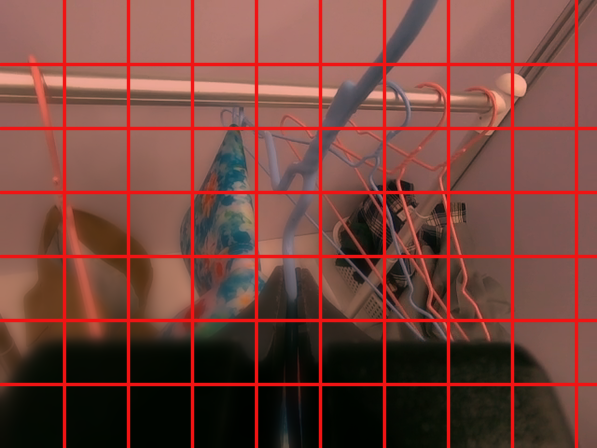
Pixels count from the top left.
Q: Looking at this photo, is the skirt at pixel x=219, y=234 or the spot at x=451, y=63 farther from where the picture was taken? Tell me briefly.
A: The spot at x=451, y=63 is farther.
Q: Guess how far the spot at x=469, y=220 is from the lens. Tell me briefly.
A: Maybe 934 mm.
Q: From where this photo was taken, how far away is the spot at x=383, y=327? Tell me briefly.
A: Maybe 671 mm.
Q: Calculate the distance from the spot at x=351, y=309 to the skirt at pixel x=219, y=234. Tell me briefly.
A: roughly 477 mm
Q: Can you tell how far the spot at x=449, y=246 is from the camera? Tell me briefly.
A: 687 mm or so.
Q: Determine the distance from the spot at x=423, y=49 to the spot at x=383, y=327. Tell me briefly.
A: Around 498 mm, point to point.
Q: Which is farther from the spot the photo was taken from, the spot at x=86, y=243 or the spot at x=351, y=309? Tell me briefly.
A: I think the spot at x=351, y=309.
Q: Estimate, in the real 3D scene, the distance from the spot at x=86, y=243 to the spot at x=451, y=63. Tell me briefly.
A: Approximately 673 mm.
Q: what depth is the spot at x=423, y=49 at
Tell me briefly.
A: Its depth is about 627 mm.
